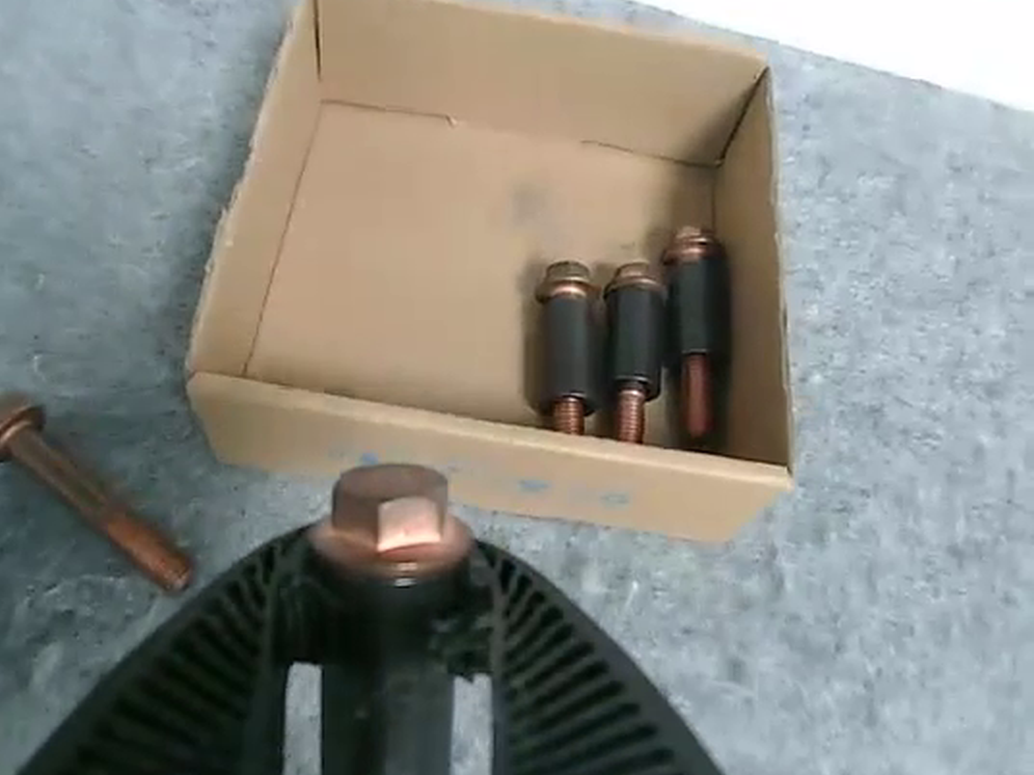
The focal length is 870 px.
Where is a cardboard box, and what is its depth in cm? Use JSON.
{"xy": [444, 147], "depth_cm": 31.9}
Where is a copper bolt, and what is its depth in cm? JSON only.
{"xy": [12, 417], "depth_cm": 24.5}
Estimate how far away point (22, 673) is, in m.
0.23
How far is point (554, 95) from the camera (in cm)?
30.6
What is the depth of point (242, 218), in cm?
24.2
